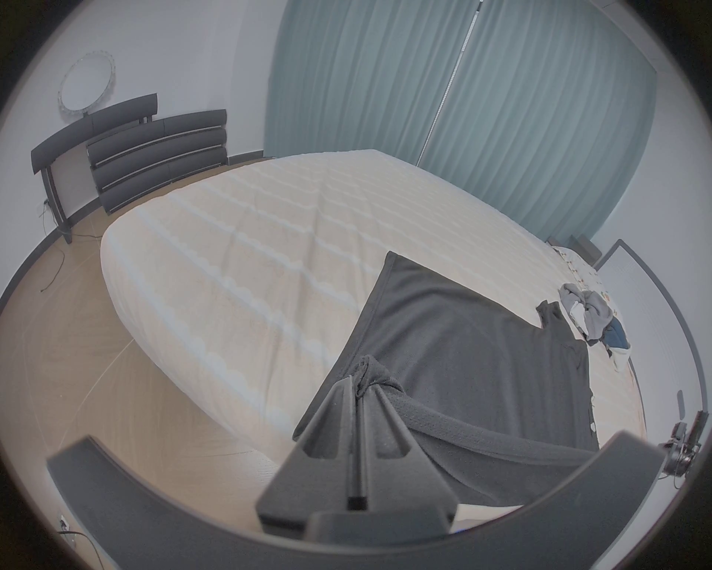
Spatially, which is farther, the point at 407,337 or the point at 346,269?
the point at 346,269

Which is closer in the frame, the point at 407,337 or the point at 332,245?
the point at 407,337

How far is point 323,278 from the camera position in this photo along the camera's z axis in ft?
0.85

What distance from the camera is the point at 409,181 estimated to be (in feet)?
2.52

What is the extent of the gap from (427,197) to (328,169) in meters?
0.38

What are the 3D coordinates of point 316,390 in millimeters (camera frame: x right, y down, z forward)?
(-37, 98, 165)

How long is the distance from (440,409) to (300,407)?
14.4 centimetres

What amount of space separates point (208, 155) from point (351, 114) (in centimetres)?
134.4

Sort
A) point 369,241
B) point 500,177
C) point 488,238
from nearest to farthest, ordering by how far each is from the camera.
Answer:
point 369,241, point 488,238, point 500,177

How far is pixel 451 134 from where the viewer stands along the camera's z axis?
1.09m

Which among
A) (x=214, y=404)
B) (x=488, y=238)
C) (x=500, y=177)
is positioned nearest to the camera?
(x=214, y=404)

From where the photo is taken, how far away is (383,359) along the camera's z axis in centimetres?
19.8

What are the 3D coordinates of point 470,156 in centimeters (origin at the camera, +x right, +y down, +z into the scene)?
(85.0, -95.3, 112.8)

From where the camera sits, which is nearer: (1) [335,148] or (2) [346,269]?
(2) [346,269]

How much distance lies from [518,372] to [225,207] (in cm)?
58.9

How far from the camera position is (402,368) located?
197mm

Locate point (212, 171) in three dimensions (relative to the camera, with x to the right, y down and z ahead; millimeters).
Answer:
(-1374, -1093, 1410)

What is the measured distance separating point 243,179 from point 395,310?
478 millimetres

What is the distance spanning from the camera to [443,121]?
105.3cm

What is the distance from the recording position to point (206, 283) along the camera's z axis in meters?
0.20

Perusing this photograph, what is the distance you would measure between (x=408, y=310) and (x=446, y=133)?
5.055 feet

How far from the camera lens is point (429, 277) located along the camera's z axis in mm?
315

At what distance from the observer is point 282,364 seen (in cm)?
17.1
